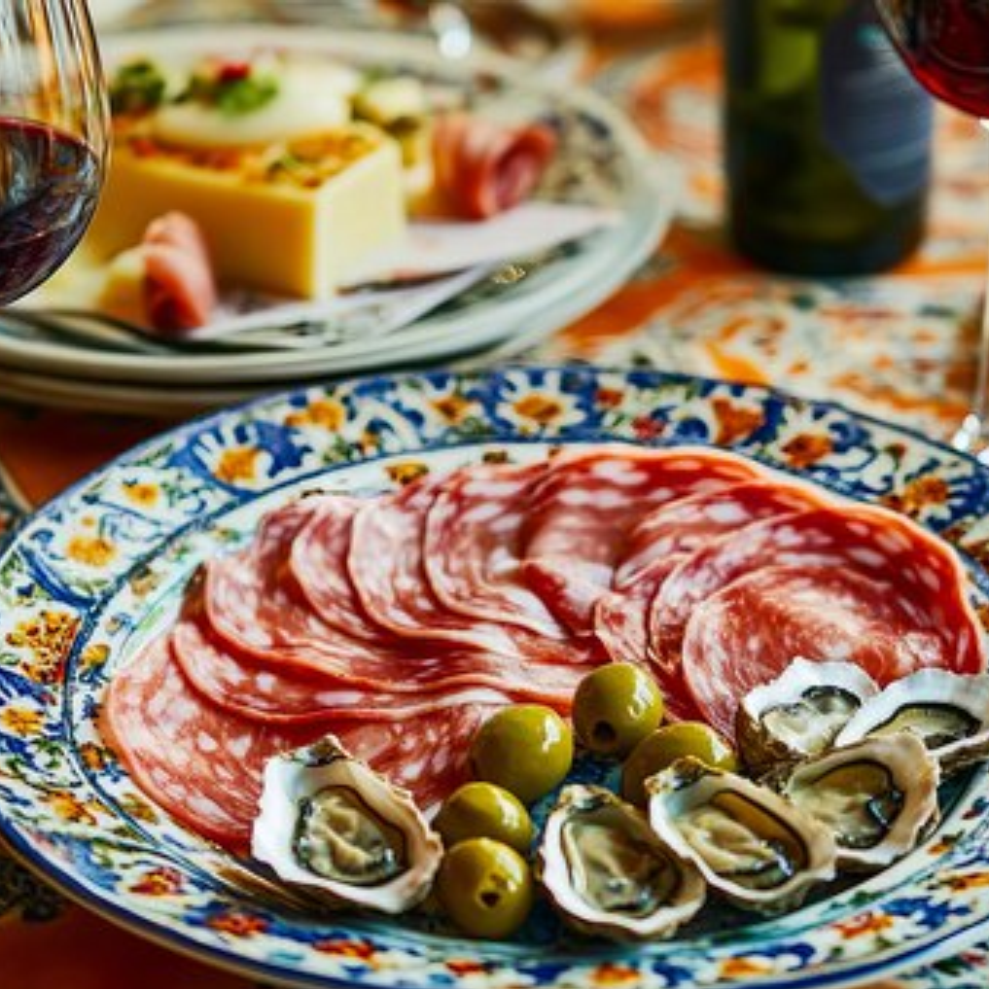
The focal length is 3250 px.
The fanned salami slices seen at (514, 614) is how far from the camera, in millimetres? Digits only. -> 881
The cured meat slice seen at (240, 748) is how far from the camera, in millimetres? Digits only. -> 830
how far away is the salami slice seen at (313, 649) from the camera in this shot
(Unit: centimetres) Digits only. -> 86.7
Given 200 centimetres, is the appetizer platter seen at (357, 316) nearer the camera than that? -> Yes
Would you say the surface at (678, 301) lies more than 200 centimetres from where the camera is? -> No
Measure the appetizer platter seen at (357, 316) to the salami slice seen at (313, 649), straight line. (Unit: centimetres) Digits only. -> 21.1
